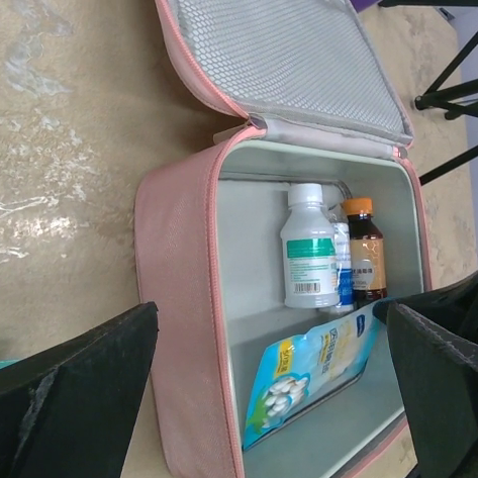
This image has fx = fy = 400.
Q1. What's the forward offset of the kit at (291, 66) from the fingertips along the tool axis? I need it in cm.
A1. Around 19.0 centimetres

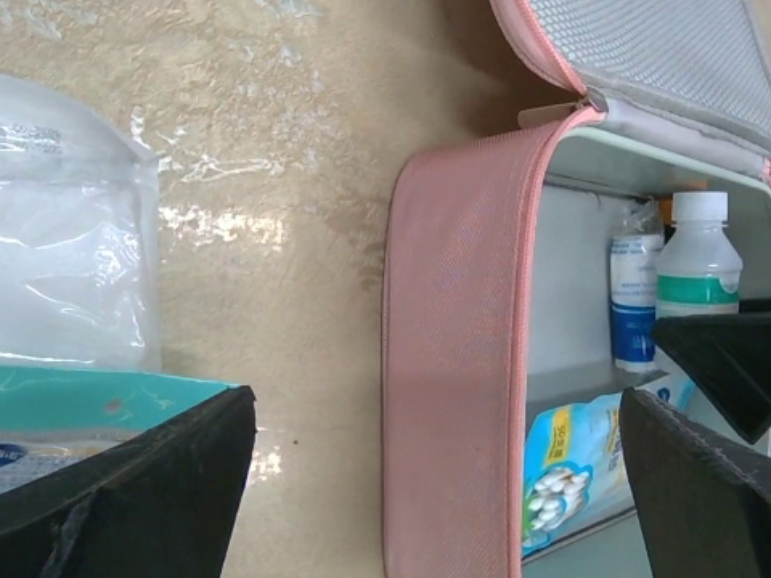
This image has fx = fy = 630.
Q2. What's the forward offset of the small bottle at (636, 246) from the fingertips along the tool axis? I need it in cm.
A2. Around 18.1 centimetres

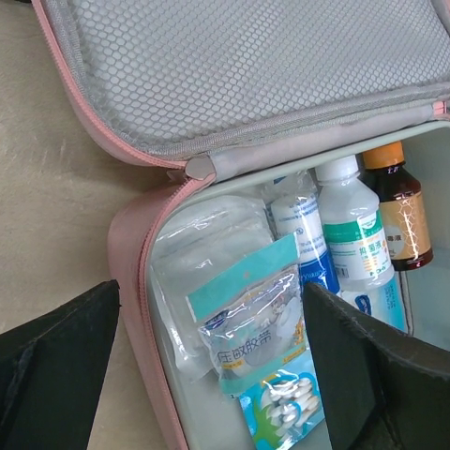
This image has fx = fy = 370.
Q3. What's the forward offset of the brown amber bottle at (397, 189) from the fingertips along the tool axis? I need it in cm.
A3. Around 12.1 centimetres

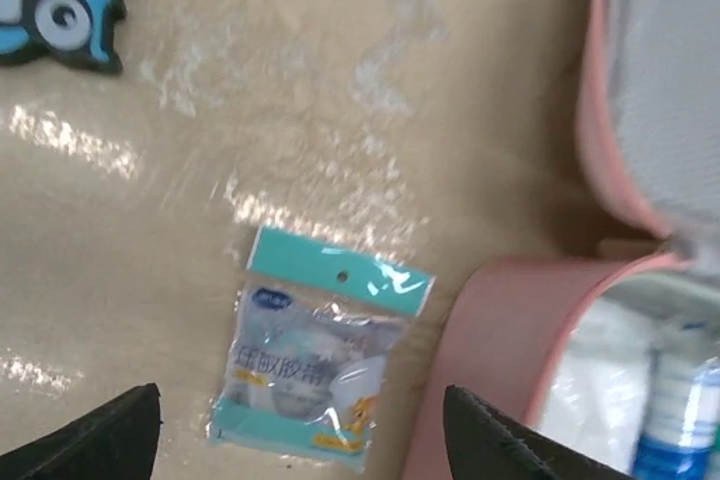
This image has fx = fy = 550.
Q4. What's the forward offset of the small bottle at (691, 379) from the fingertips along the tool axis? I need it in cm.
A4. Around 6.3 centimetres

